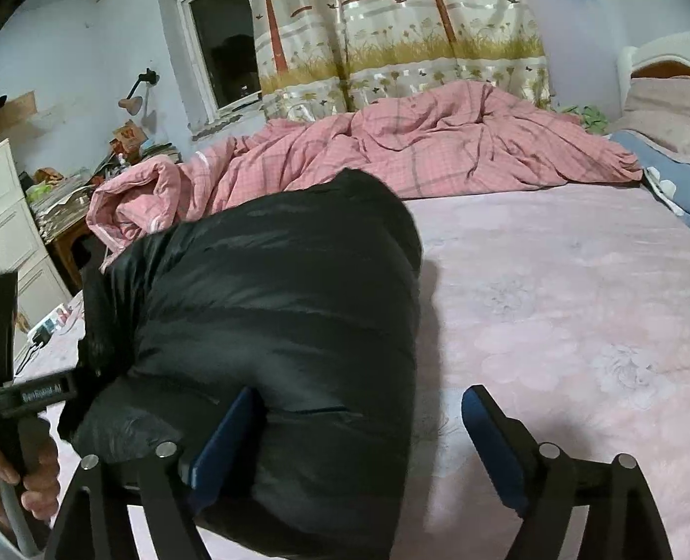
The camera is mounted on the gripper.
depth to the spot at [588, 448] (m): 0.117
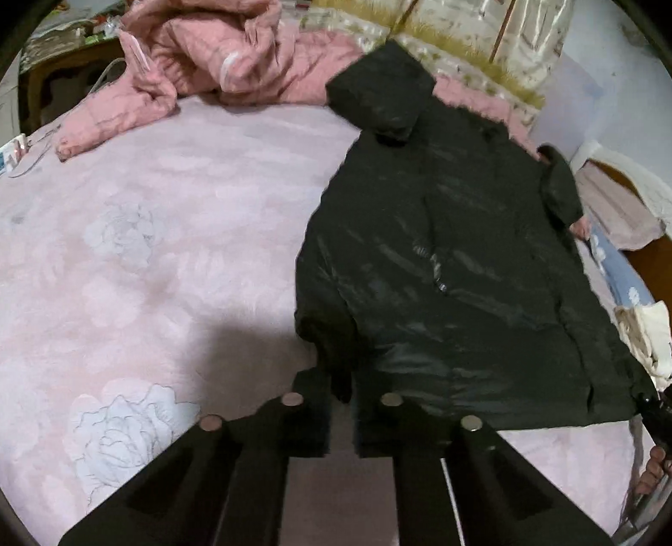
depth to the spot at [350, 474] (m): 0.092
